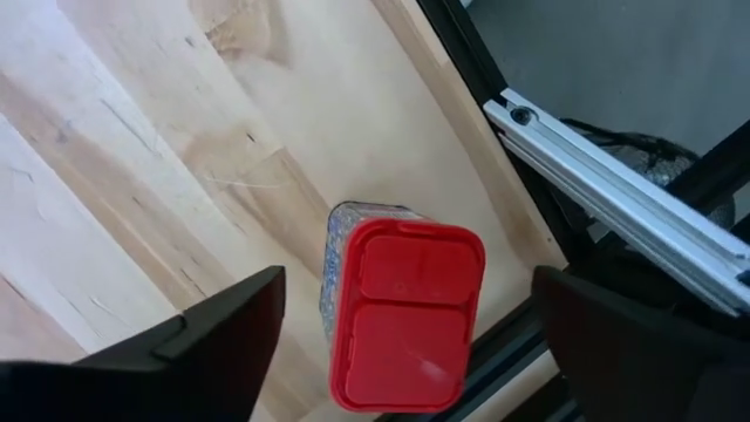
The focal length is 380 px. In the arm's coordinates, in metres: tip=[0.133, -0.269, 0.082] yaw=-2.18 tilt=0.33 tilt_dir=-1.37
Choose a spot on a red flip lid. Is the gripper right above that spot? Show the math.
Red flip lid: pixel (403, 311)
Spot straight below the gripper: (401, 270)
Offset right in the image ~ 0.000 m
Offset up in the image ~ -0.014 m
Image right, in the arm's axes = (cos(yaw), sin(yaw)) = (cos(-2.18), sin(-2.18)) = (-0.572, -0.820)
Image up, in the arm's axes = (-sin(yaw), cos(yaw)) = (0.820, -0.572)
Move = offset right * image right + offset up * image up = 0.000 * (-0.572, -0.820) + (-0.014) * (0.820, -0.572) = (-0.011, 0.008) m
Goal = tip + move = (0.133, -0.269) + (-0.011, 0.008) = (0.122, -0.261) m
Distance to move = sqrt((-0.011)**2 + 0.008**2) = 0.014 m
Lined up (within 0.02 m)? 0.014 < 0.02, so yes
